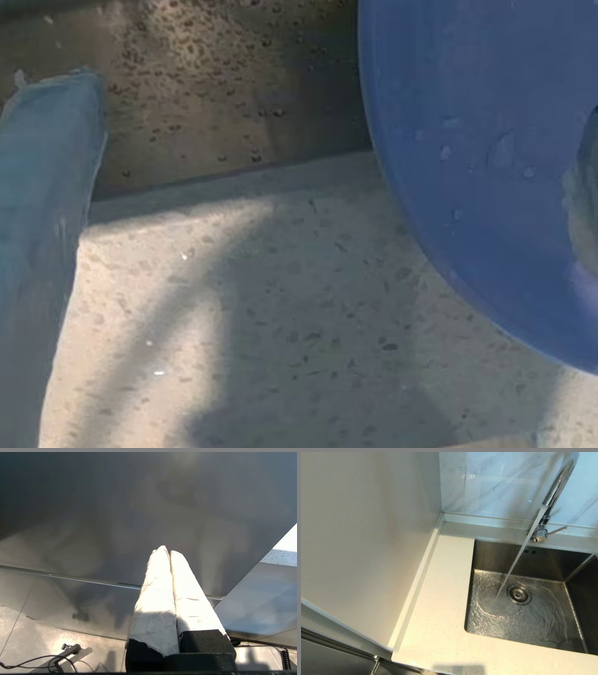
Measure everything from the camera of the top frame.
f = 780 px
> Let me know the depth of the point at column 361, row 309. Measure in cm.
21.8 cm
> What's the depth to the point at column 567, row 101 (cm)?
18.0 cm
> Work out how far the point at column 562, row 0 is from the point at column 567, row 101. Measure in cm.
2.5 cm
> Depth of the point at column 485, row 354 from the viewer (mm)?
229 mm
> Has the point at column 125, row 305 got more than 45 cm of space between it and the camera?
no
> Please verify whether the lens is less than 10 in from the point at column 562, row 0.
yes
